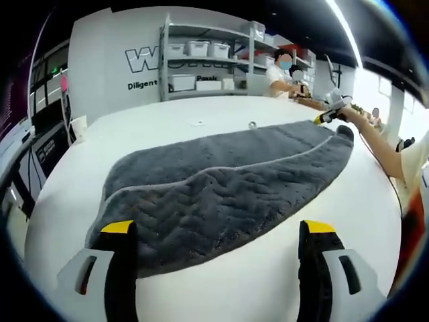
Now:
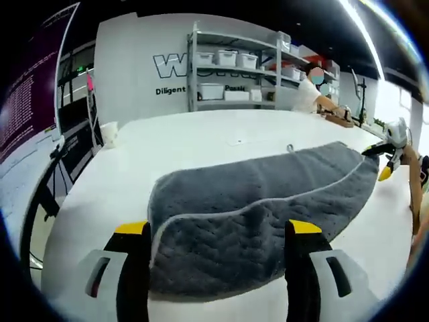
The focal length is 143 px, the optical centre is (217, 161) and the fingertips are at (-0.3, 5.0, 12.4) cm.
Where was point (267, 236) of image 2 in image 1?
[209, 204]
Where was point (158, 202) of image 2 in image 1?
[111, 180]
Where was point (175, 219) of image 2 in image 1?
[121, 192]
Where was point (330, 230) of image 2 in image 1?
[290, 198]
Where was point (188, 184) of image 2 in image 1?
[141, 161]
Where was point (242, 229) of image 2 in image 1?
[184, 198]
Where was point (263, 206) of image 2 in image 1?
[207, 174]
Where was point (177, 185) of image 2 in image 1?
[131, 163]
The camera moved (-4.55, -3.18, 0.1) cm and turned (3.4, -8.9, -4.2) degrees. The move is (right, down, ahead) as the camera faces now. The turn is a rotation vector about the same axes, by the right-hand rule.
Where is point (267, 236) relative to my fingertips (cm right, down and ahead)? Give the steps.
Match in image 1: (209, 204)
Lens distortion: too large to triangulate
Depth ≈ 14.1 cm
Right of the camera ≈ 5.8 cm
Down from the camera ≈ 8.7 cm
Offset = (right, down, depth) - fingertips = (5.8, 8.7, 14.1) - (-0.3, 5.0, 12.4) = (6.1, 3.7, 1.7) cm
Between the fingers? no
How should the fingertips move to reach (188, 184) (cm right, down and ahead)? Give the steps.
Match in image 1: (141, 161)
Lens distortion: too large to triangulate
Depth ≈ 23.1 cm
Right of the camera ≈ -4.9 cm
Down from the camera ≈ 3.8 cm
Offset = (right, down, depth) - fingertips = (-4.9, 3.8, 23.1) - (-0.3, 5.0, 12.4) = (-4.6, -1.2, 10.7) cm
Between the fingers? no
